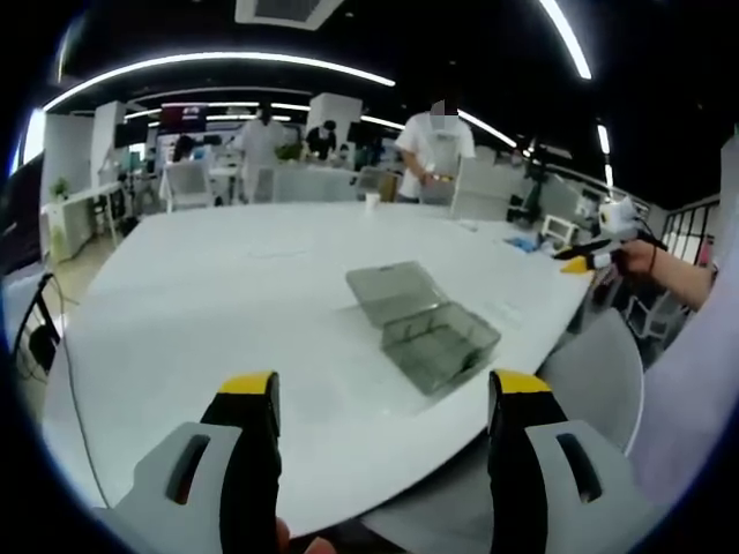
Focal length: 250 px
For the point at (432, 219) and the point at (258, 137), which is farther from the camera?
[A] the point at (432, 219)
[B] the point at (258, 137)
B

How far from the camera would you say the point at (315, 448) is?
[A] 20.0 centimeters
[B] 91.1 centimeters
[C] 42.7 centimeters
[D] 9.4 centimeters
A

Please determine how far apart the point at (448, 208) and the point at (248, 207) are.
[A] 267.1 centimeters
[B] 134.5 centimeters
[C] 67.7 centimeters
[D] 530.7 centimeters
B

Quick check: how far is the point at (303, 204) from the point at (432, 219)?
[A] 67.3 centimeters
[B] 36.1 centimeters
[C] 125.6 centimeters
A

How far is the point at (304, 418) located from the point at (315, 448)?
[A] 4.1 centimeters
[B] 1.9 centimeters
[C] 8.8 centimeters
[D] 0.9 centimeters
A

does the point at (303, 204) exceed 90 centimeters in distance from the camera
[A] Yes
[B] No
A

